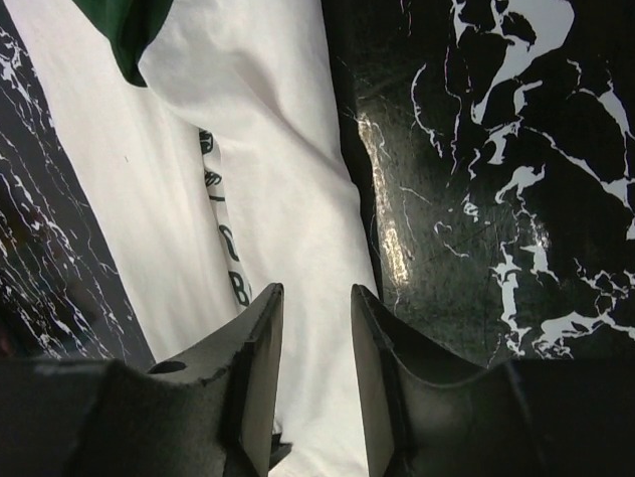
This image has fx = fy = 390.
<question>Give the 3D distance separating the surface at (41, 194) and the surface at (486, 105).
A. 21.1 inches
B. 15.1 inches</question>
<answer>B</answer>
<question>What depth does the camera see the surface at (463, 362) at?
A. 3.0 inches
B. 2.0 inches</question>
<answer>A</answer>
<question>The surface at (242, 160) nearer to the lens than the surface at (41, 194)?
A. No
B. Yes</question>
<answer>B</answer>
<question>From where this photo was taken, how far away is the surface at (233, 204)?
A. 4.7 inches
B. 9.3 inches</question>
<answer>B</answer>
<question>Could you check if the surface at (486, 105) is closer to the camera than 20 inches?
A. No
B. Yes</question>
<answer>B</answer>
<question>I need to know if the surface at (494, 234) is closer than 3.4 inches to the camera.
A. Yes
B. No</question>
<answer>B</answer>
